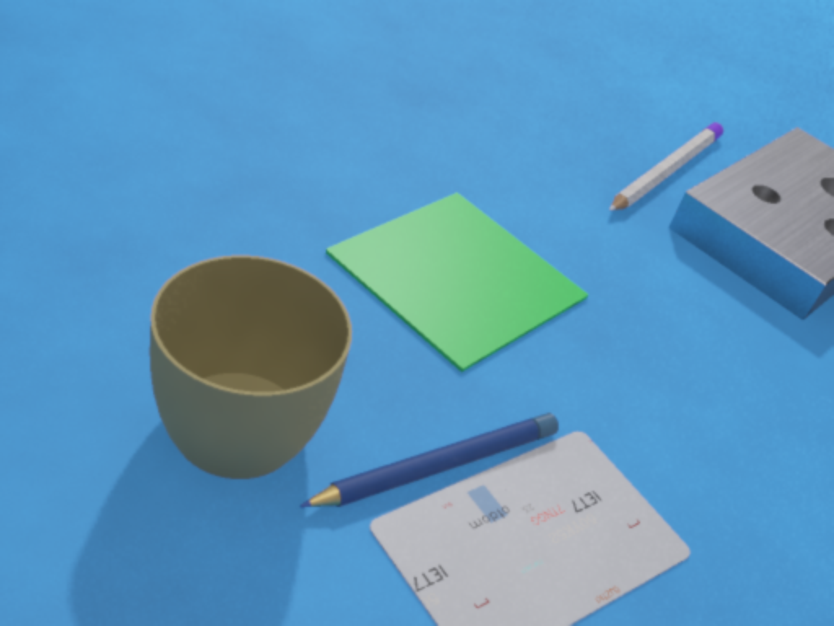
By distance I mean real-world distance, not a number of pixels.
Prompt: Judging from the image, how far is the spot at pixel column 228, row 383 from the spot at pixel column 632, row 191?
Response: About 8.2 inches.

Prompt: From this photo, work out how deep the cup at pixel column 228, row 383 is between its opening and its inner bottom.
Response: About 1.7 inches.

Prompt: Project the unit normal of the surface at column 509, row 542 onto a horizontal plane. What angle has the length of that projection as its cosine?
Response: About 90°.

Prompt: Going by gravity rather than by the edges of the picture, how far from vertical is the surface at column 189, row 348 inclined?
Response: About 14°.

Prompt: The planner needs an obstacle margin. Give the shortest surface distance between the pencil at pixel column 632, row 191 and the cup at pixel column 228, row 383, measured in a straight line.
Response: About 6.9 inches.

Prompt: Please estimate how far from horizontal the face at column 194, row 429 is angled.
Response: About 83°.

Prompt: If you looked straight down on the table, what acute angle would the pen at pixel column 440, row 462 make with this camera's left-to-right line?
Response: About 30°.

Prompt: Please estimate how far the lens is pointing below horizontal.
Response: About 41°.

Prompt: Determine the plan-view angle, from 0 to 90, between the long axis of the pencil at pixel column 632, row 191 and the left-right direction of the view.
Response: About 52°.

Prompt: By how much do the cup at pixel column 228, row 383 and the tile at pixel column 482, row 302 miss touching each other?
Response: About 2.2 inches.

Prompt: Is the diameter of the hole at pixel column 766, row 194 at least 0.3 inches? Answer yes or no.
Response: Yes.

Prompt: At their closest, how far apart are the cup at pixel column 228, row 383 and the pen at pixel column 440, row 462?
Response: About 0.5 inches.

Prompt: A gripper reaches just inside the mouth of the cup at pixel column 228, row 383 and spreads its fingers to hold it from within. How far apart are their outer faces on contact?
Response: About 2.1 inches.

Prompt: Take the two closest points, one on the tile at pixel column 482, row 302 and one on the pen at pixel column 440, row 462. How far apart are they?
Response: About 1.1 inches.

